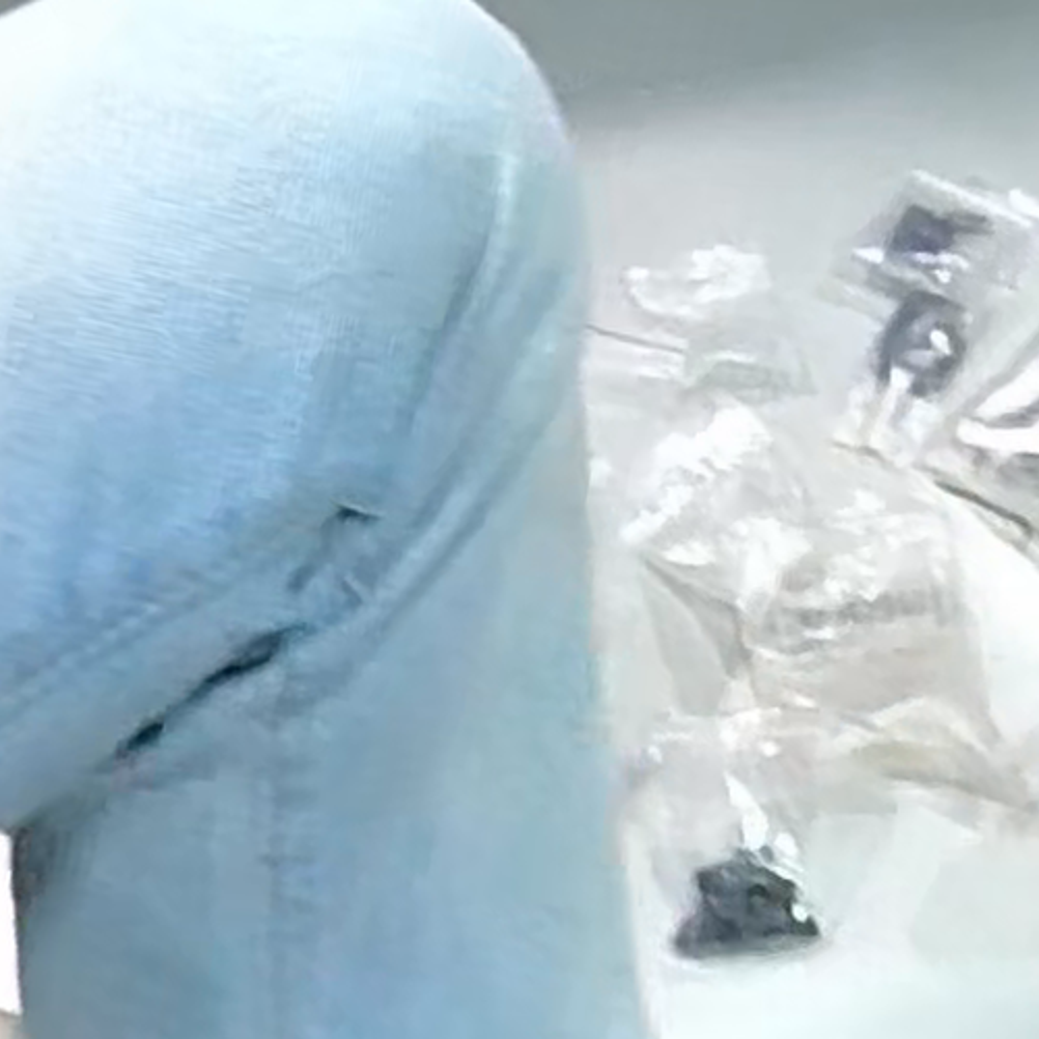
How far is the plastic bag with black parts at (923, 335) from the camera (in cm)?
73.3
